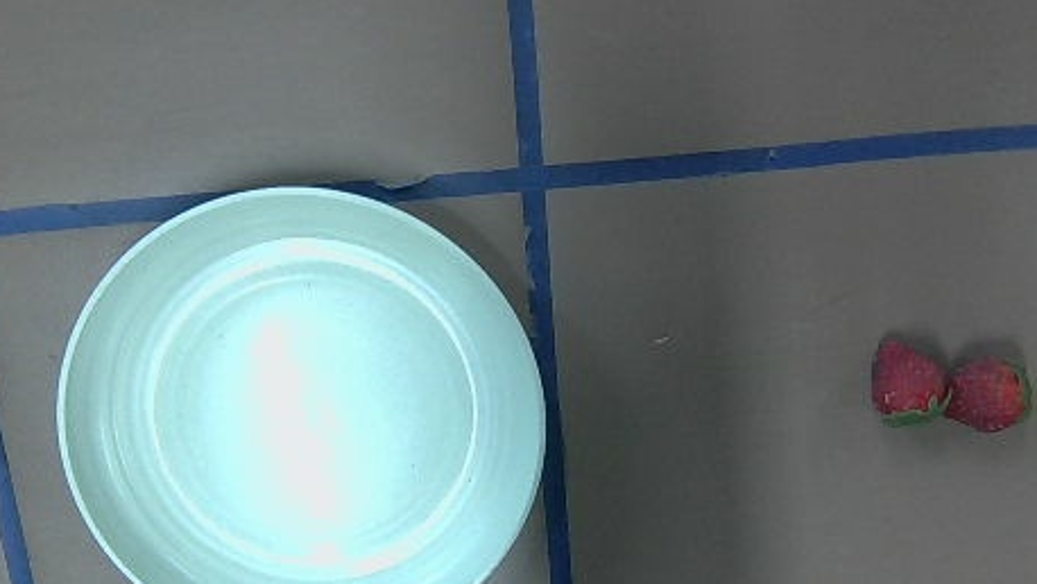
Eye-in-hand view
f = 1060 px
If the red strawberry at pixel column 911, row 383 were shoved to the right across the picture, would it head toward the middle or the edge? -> The edge
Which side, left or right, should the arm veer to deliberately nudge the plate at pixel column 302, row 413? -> Left
